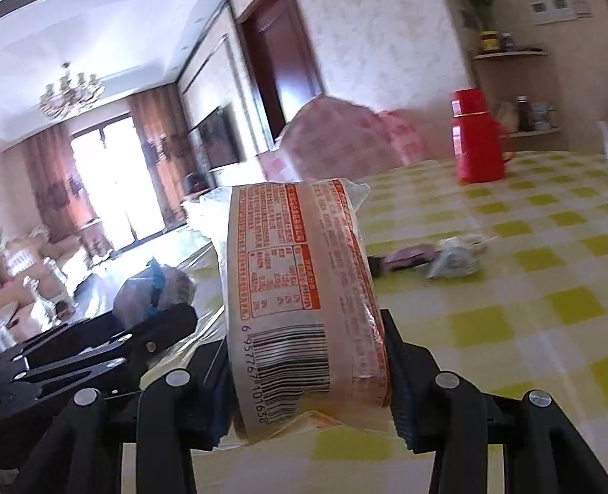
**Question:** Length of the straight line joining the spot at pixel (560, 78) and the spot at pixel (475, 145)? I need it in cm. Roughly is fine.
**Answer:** About 95cm apart.

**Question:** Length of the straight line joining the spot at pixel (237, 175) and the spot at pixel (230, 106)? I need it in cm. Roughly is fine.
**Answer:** About 89cm apart.

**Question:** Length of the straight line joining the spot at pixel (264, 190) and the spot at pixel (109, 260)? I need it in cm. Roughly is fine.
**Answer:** About 552cm apart.

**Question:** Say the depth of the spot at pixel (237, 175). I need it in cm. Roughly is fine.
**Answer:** Looks like 383cm.

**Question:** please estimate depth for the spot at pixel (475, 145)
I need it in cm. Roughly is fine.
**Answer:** I'd say 68cm.

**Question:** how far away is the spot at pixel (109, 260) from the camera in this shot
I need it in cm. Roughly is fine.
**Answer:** The depth is 462cm.

